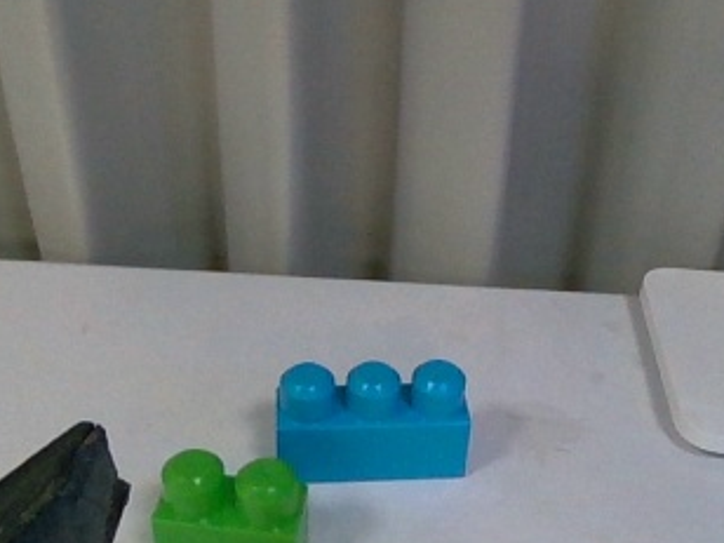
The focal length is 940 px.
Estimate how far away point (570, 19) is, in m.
0.616
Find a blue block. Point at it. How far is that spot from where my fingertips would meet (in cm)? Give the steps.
Where the fingertips would meet: at (499, 454), depth ≈ 10.2 cm
Blue block: at (372, 428), depth ≈ 46.2 cm
Ahead = object depth - fingertip depth = 46.2 - 10.2 = 36.0 cm
Right of the fingertips ≈ -2.6 cm
Down from the fingertips ≈ 5.3 cm
Total distance = sqrt(ahead^2 + right^2 + down^2) = sqrt(36.0^2 + (-2.6)^2 + 5.3^2) = 36.5 cm
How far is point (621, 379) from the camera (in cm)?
57.6
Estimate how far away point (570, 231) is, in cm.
71.4
